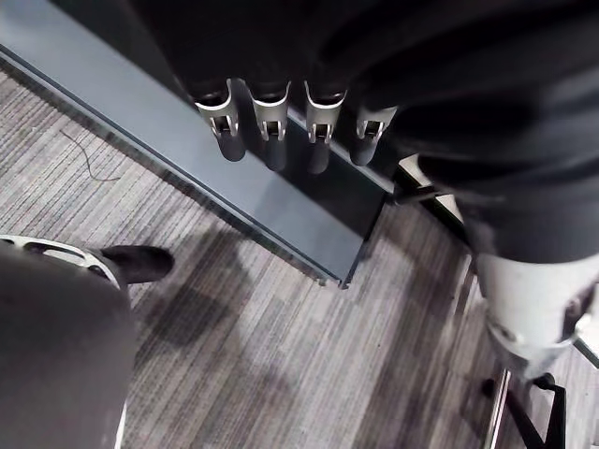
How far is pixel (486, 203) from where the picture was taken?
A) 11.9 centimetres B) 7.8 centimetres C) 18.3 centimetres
B
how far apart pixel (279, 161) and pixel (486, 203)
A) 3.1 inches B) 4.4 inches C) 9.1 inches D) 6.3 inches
B
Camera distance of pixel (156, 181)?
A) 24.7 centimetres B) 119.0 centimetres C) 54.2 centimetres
C
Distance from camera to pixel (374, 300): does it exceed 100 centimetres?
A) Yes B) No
B
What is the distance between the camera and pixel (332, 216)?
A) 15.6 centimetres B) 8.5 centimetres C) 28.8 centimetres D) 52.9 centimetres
D
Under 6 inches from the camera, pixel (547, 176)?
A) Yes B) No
A
